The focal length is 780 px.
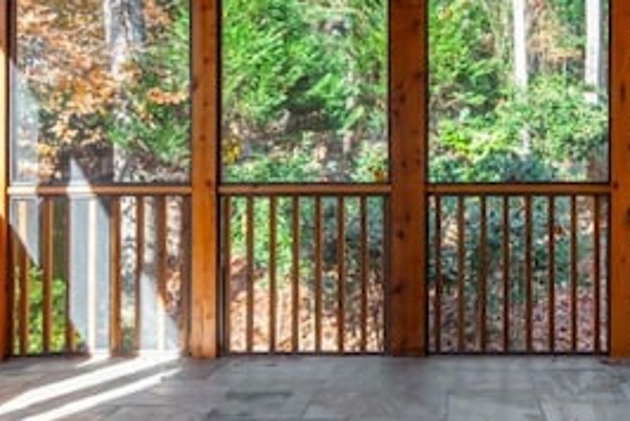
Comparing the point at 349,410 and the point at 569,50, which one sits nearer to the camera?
the point at 349,410

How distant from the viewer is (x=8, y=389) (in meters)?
4.03

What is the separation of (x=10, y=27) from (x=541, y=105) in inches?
116

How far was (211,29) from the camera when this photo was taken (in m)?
4.44

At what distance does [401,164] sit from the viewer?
170 inches

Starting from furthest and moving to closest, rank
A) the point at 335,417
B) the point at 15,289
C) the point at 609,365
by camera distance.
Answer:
1. the point at 15,289
2. the point at 609,365
3. the point at 335,417

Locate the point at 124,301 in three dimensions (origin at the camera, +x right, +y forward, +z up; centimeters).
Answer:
(-102, 464, -50)

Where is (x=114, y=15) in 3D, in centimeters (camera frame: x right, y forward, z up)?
(-107, 455, 108)

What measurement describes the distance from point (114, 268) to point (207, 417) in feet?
4.92

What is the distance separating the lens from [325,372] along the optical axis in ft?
13.4

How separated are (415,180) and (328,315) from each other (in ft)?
3.04

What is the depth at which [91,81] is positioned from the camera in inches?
181

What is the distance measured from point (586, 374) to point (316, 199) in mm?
1748

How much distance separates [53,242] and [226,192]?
38.7 inches

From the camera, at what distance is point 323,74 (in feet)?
14.5

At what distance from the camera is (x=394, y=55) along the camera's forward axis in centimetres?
426

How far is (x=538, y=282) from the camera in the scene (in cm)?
437

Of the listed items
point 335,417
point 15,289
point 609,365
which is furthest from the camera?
point 15,289

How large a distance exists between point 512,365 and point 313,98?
1832 millimetres

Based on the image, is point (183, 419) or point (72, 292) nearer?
point (183, 419)

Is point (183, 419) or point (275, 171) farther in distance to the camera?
point (275, 171)

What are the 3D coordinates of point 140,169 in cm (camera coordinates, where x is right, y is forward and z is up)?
(-94, 461, 24)

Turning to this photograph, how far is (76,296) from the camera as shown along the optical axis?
4.67 metres
